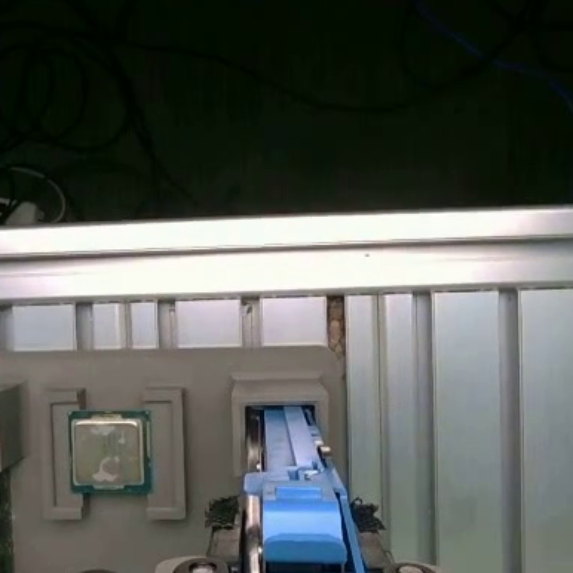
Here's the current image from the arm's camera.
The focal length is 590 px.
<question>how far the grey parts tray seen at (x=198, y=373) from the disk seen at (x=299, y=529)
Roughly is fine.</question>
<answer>Somewhere around 154 millimetres.</answer>
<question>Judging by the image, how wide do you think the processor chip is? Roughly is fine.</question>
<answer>It's about 36 millimetres across.</answer>
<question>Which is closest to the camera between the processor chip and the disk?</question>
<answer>Looks like the disk.</answer>
